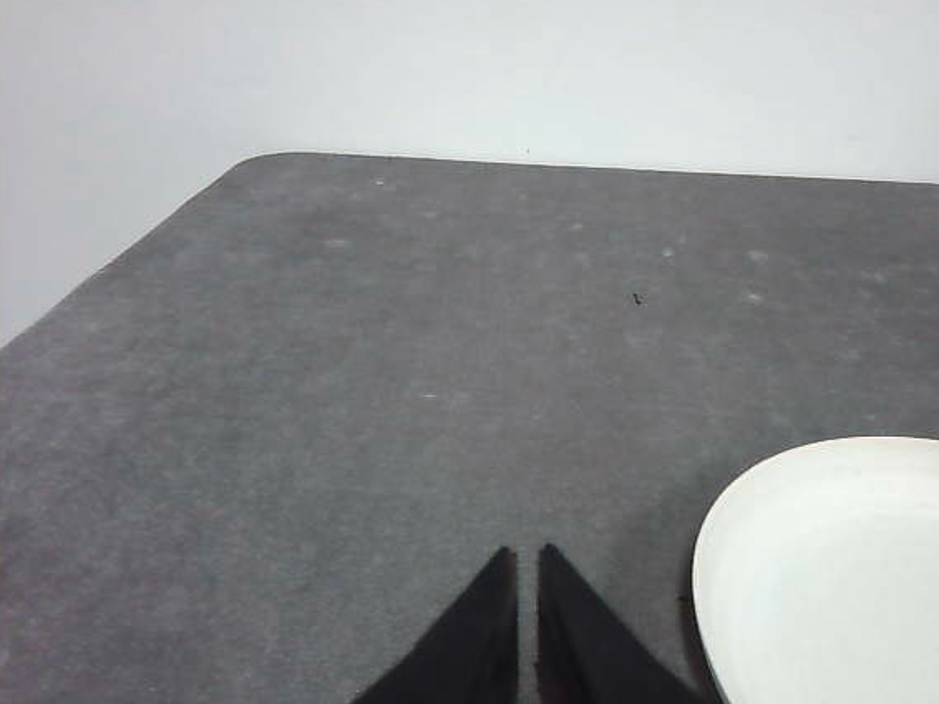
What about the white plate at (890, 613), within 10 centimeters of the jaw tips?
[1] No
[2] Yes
[1]
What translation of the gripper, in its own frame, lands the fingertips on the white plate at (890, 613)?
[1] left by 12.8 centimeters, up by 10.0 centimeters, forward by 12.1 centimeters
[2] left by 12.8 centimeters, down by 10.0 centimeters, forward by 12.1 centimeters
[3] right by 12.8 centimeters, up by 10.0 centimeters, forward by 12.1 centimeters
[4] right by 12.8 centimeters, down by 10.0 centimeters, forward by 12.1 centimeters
[4]
